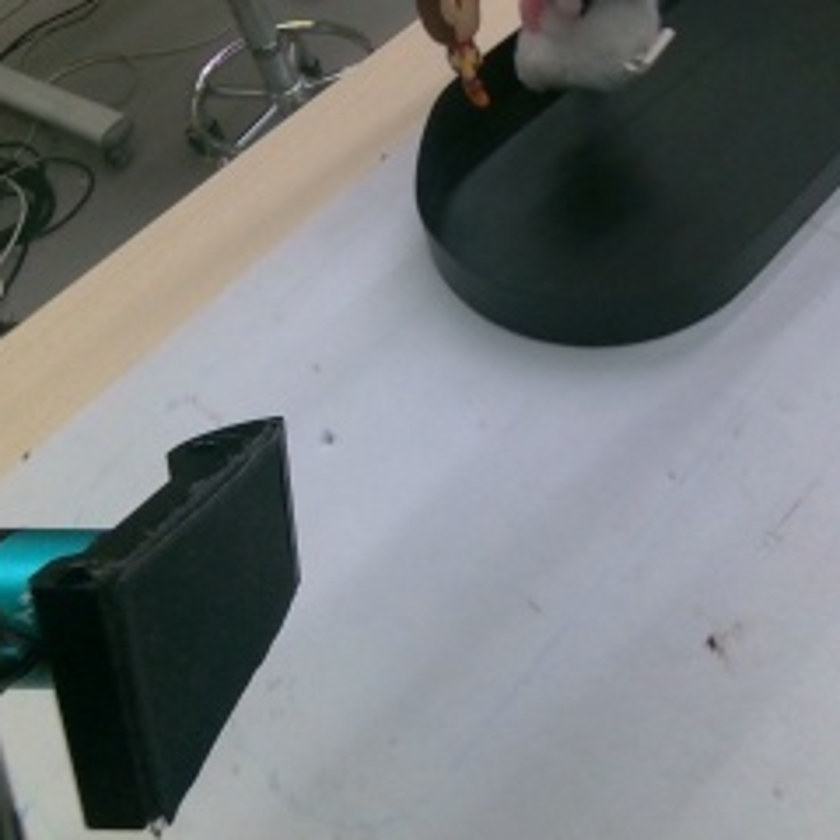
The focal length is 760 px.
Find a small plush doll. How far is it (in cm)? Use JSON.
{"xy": [589, 43], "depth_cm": 29.0}
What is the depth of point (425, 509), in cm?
26.7
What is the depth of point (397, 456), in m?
0.278
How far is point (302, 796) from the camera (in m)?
0.225
